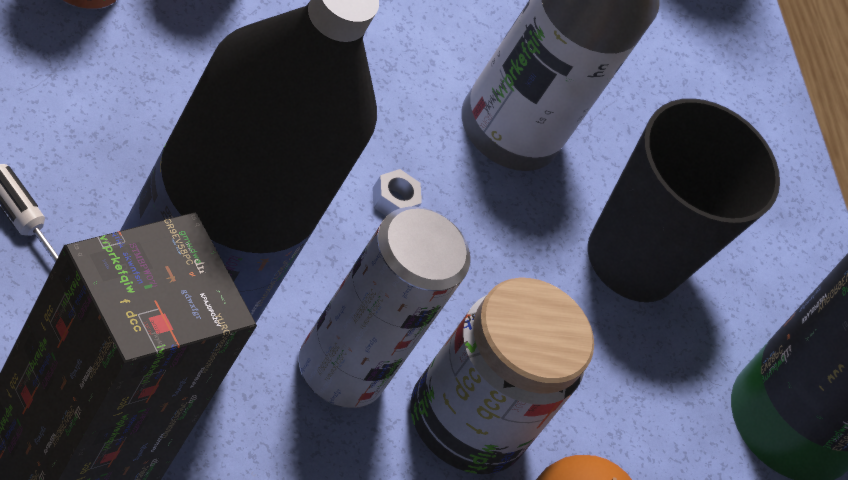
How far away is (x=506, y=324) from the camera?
148.8cm

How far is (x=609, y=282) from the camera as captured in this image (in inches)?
65.69

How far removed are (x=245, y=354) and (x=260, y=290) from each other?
125 millimetres

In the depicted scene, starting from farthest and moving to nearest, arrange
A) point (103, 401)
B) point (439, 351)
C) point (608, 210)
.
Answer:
point (608, 210) > point (439, 351) > point (103, 401)

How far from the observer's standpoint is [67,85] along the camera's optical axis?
63.03 inches

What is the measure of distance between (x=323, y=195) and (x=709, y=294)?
0.411 meters

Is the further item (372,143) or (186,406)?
(372,143)

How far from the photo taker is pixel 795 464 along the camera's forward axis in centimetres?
163.1

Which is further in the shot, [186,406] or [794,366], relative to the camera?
[794,366]

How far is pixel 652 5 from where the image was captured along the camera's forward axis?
159.7 centimetres

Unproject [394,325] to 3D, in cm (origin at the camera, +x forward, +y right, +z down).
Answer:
(147.6, -1.6, 4.6)

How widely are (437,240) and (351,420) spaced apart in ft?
0.455

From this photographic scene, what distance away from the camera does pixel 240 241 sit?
137.7cm

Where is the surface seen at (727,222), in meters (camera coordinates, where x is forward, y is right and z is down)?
(1.587, 0.175, -0.010)

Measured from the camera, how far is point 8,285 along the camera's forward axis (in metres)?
1.508

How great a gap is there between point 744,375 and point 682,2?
11.94 inches

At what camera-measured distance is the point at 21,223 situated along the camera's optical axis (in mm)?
1519
